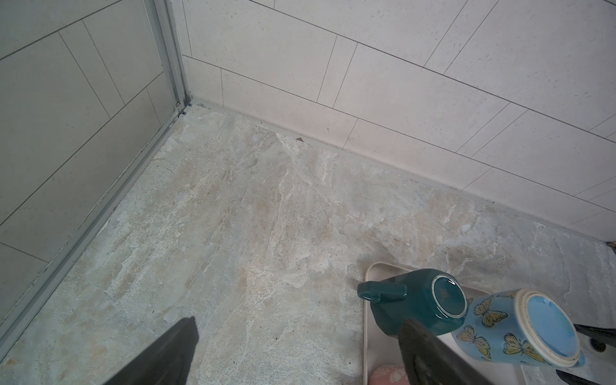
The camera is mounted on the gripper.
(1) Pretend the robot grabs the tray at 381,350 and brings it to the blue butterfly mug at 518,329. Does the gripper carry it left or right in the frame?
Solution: right
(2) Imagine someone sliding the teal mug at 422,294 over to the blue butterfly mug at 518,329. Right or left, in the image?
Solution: right
